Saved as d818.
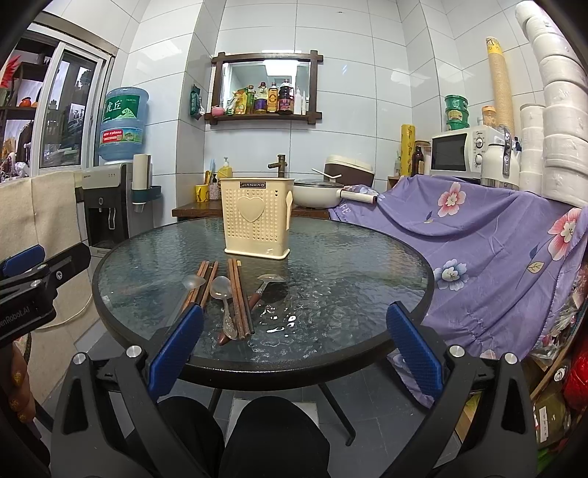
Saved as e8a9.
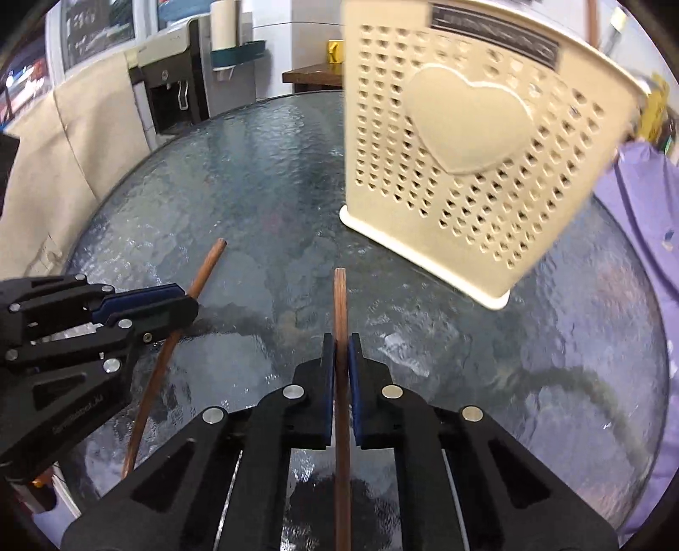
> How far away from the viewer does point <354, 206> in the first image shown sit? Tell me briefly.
Looks like 103.3 cm.
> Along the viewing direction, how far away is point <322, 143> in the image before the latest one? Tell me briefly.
Maybe 140.2 cm.
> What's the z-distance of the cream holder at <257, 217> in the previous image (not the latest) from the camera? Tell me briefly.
Somewhere near 42.8 cm.
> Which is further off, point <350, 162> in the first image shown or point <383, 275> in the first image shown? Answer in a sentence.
That's point <350, 162> in the first image shown.
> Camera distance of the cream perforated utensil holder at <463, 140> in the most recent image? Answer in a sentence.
That's 9.4 cm.
